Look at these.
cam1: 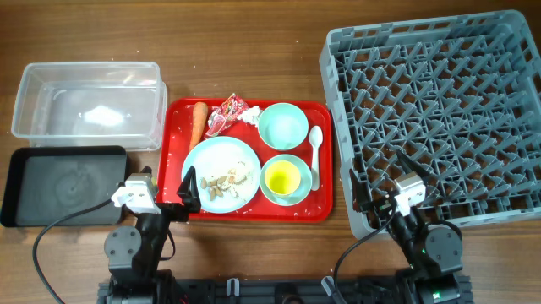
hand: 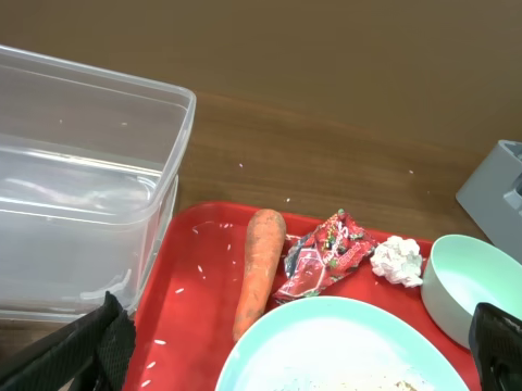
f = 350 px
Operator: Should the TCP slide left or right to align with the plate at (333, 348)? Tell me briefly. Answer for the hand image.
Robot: For alignment with the plate at (333, 348), the direction of travel is right.
